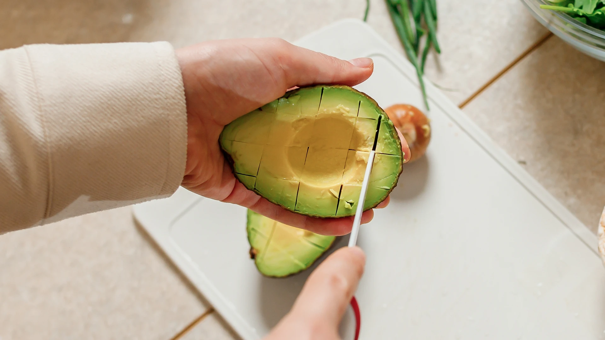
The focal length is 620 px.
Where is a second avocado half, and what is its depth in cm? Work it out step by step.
Location: (283, 246)
Edge pixels: (248, 238), (320, 255)
Apparent size = √((320 − 248)² + (255 − 238)²) = 74 px
Real size ≈ 5.3 cm
Depth = focal length × real size ÷ apparent size = 620 × 5.3 ÷ 74 = 44.4 cm
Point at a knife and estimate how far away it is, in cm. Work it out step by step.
Location: (363, 191)
Edge pixels: (351, 246), (381, 116)
Apparent size = √((381 − 351)² + (246 − 116)²) = 133 px
Real size ≈ 7.1 cm
Depth = focal length × real size ÷ apparent size = 620 × 7.1 ÷ 133 = 33.1 cm
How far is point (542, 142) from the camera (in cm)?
48.5
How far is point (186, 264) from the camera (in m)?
0.48
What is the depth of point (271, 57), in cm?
36.8
